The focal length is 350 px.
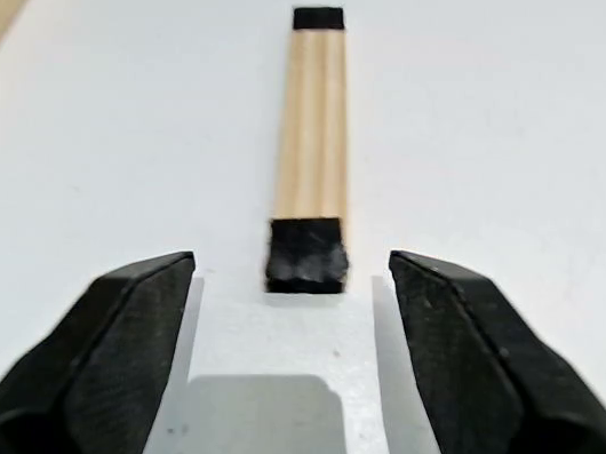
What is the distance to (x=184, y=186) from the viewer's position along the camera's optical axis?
0.419ft

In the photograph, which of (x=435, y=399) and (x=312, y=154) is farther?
(x=312, y=154)

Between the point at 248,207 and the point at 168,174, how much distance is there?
34 millimetres

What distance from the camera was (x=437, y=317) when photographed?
7.2cm

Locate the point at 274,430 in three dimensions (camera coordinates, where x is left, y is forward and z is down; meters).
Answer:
(0.008, 0.092, 0.055)

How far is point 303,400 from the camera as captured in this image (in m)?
0.095

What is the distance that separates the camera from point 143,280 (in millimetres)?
71

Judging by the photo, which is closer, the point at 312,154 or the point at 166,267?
the point at 166,267

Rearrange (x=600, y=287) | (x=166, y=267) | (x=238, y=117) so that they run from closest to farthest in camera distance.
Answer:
(x=166, y=267)
(x=600, y=287)
(x=238, y=117)

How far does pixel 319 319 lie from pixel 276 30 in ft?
0.460

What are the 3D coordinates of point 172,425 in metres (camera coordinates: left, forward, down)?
(0.037, 0.094, 0.056)

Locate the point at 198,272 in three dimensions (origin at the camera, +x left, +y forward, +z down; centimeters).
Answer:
(3.5, 11.6, 1.6)

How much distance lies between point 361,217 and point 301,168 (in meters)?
0.028

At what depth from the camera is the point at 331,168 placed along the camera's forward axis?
12.5 centimetres

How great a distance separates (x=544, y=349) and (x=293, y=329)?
6.5 cm

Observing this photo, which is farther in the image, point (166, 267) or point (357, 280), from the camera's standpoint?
point (357, 280)

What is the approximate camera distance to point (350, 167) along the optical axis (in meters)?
0.135

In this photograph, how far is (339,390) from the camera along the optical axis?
0.317ft

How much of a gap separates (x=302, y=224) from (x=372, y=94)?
7.1cm

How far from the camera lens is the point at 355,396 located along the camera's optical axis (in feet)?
0.315

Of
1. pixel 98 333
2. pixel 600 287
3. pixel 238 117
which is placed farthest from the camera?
pixel 238 117

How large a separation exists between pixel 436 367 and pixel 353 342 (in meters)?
0.034

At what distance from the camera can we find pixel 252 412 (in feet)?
0.308
